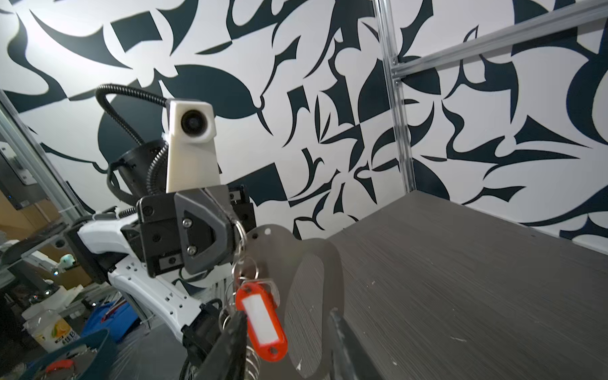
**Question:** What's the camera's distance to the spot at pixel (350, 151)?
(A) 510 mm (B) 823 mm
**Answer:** (B) 823 mm

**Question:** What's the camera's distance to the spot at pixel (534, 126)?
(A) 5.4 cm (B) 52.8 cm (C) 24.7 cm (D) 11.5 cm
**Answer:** (B) 52.8 cm

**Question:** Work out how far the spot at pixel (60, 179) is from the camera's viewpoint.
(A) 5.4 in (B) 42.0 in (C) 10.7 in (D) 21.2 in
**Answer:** (D) 21.2 in

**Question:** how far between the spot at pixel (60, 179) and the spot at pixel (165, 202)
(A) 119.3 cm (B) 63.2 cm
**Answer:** (B) 63.2 cm

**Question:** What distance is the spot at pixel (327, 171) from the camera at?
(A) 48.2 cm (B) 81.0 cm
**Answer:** (B) 81.0 cm

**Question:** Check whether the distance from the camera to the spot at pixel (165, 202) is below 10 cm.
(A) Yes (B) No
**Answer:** (B) No

